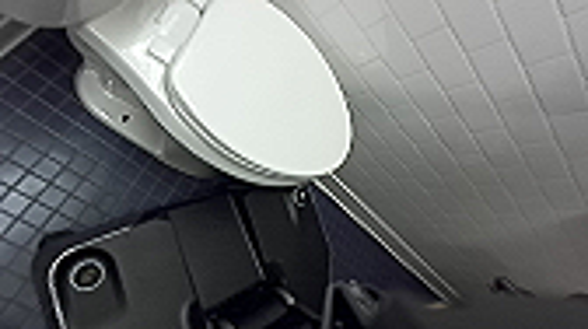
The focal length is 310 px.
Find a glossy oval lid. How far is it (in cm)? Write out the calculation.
Position in the image: (253, 89)
Opposite edges: (198, 28), (336, 167)
Size in the image = sqrt((336 - 198)^2 + (167 - 28)^2) = 196 px
Actual size ≈ 40.8 cm
Depth = focal length * actual size / size in the image = 310 * 40.8 / 196 = 64.5 cm
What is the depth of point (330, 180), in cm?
129.0
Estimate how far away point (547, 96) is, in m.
0.64
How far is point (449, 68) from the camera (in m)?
0.68
